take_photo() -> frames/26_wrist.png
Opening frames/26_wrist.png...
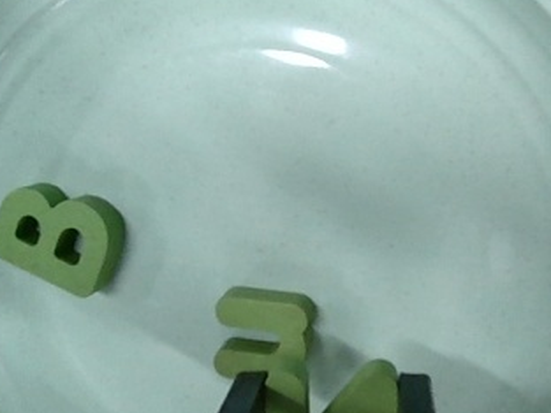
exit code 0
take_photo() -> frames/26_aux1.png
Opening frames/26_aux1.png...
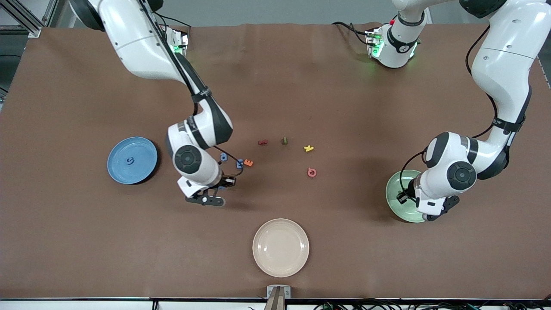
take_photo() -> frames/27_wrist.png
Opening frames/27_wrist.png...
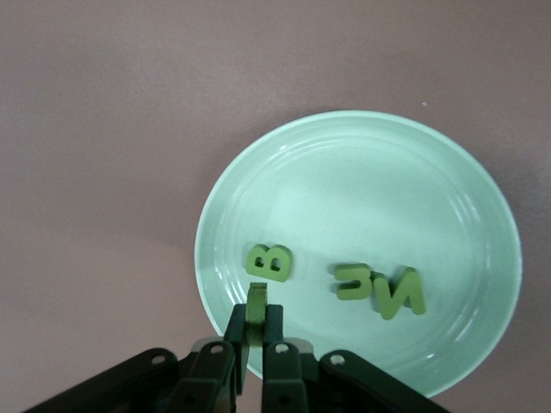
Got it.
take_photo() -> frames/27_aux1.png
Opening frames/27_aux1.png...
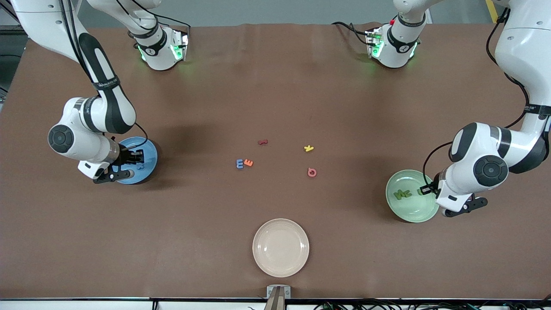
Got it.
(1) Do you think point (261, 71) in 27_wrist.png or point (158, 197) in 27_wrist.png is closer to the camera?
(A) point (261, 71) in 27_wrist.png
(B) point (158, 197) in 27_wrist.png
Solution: (A)
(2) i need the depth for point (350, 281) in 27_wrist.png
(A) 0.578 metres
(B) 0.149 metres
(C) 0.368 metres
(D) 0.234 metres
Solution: (D)
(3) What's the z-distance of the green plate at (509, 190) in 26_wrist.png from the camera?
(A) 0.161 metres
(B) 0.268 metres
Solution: (A)
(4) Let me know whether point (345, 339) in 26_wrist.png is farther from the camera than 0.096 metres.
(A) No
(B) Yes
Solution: (B)
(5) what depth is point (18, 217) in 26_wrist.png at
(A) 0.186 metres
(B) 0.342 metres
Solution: (A)
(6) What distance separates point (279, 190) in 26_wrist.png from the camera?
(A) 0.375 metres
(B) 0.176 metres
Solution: (B)
